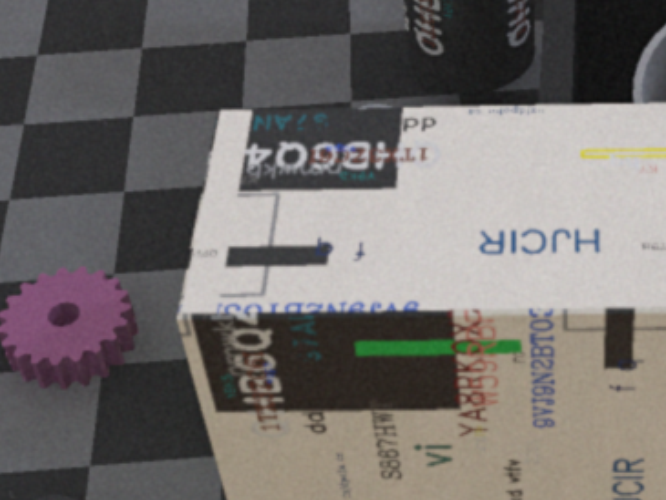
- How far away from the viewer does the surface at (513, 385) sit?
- 31.1 centimetres
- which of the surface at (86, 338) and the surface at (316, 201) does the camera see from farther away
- the surface at (86, 338)
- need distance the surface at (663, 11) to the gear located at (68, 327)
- 29.3 centimetres
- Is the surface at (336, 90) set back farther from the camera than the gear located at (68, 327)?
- yes
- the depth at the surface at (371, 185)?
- 32.4 centimetres
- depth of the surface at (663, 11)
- 71.2 centimetres
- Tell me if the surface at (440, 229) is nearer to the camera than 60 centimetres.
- yes
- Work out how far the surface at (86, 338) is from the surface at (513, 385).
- 38.2 centimetres
